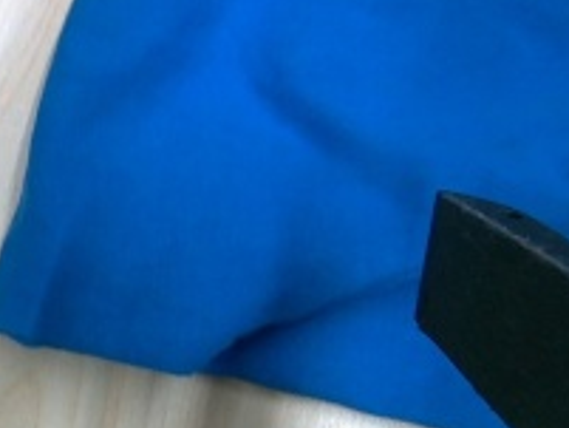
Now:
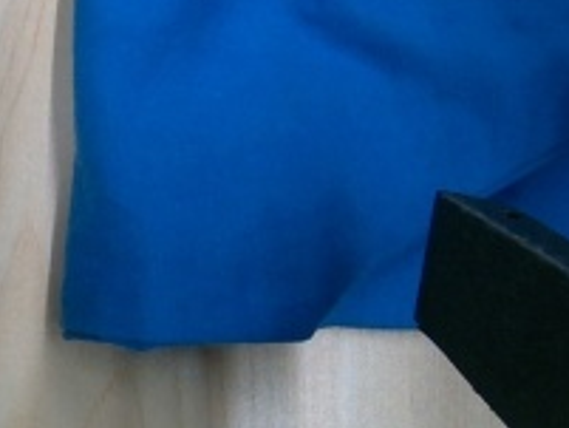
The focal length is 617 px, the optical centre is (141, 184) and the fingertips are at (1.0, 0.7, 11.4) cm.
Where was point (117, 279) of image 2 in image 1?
[27, 282]
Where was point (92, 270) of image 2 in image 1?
[10, 271]
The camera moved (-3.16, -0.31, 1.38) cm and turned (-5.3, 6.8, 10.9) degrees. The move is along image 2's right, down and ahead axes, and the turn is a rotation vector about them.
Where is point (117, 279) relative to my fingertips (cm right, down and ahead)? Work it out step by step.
In image 1: (27, 282)
Lens distortion: small
With the camera's turn undone = (27, 282) rotated by (5.3, -6.8, -10.9) degrees = (-33, 253)
Shift in x = -33 − 117 = -150 px
Pixels from centre = -33 − 141 = -174 px
Depth = (focal length × move right − pixels from centre × move ahead) ÷ shift = (617 × (-3.16) − (-174) × 1.38) ÷ (-150) = (-1949.72 − (-240.12)) ÷ (-150) = -1709.6 ÷ (-150) = 11.4 cm
Right of the camera = (x − centre x) × depth ÷ focal length = (117 − 141) × 11.4 ÷ 617 = -0.4 cm
Down from the camera = (y − centre y) × depth ÷ focal length = (279 − 184) × 11.4 ÷ 617 = 1.8 cm
Offset = (right, down, depth) − fingertips = (-0.4, 1.8, 11.4) − (1.0, 0.7, 11.4) = (-1.4, 1.1, 0.0) cm
Is that point where the fingertips would close? yes
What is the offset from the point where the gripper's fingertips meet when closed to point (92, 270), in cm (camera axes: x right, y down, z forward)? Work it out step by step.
In image 1: (10, 271)
Lens distortion: small
With the camera's turn undone = (10, 271) rotated by (5.3, -6.8, -10.9) degrees = (-53, 246)
Shift in x = -53 − 92 = -145 px
Pixels from centre = -53 − 141 = -194 px
Depth = (focal length × move right − pixels from centre × move ahead) ÷ shift = (617 × (-3.16) − (-194) × 1.38) ÷ (-145) = (-1949.72 − (-267.72)) ÷ (-145) = -1682 ÷ (-145) = 11.6 cm
Right of the camera = (x − centre x) × depth ÷ focal length = (92 − 141) × 11.6 ÷ 617 = -0.9 cm
Down from the camera = (y − centre y) × depth ÷ focal length = (270 − 184) × 11.6 ÷ 617 = 1.6 cm
Offset = (right, down, depth) − fingertips = (-0.9, 1.6, 11.6) − (1.0, 0.7, 11.4) = (-1.9, 0.9, 0.2) cm
Is that point where the fingertips would close? yes
